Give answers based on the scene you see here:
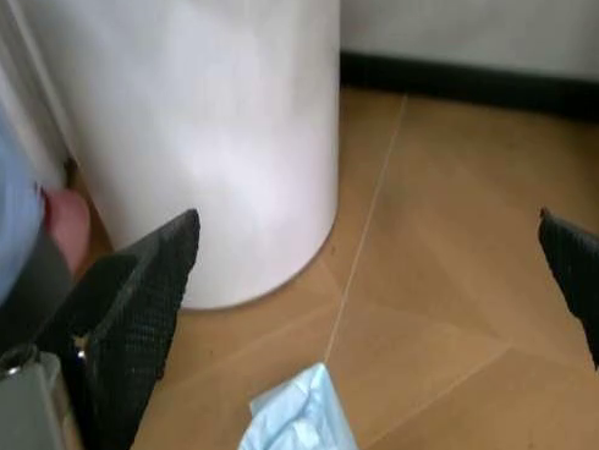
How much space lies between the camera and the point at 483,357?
436 mm

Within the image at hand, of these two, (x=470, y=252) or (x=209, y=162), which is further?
(x=470, y=252)

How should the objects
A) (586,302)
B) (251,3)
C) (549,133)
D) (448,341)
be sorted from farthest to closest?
(549,133) > (448,341) > (251,3) > (586,302)

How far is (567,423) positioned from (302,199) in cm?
34.3

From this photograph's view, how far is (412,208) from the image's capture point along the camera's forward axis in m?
0.590

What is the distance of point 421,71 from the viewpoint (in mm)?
793

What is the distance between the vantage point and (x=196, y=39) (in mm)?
367

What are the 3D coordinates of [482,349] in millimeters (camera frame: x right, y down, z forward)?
(209, 107, 442)

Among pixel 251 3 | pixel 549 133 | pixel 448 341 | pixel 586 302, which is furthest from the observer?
pixel 549 133

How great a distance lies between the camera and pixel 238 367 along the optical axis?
18.29 inches

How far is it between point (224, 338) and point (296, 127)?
0.208m

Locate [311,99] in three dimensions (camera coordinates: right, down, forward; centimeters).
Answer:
(1.4, -10.9, 46.4)

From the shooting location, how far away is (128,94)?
399mm

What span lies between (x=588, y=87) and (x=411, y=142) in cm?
33.0

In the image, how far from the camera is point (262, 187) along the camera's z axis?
18.35 inches

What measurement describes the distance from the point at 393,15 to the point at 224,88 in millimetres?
514

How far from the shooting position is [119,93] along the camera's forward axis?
0.401 metres

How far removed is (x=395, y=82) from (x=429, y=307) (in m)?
0.442

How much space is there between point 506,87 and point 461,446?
0.554 metres

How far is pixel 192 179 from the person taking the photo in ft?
1.450

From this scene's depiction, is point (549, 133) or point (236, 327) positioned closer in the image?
point (236, 327)

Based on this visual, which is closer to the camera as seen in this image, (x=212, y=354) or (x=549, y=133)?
(x=212, y=354)

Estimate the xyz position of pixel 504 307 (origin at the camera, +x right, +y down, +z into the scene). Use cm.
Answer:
(25.1, 7.6, 47.1)
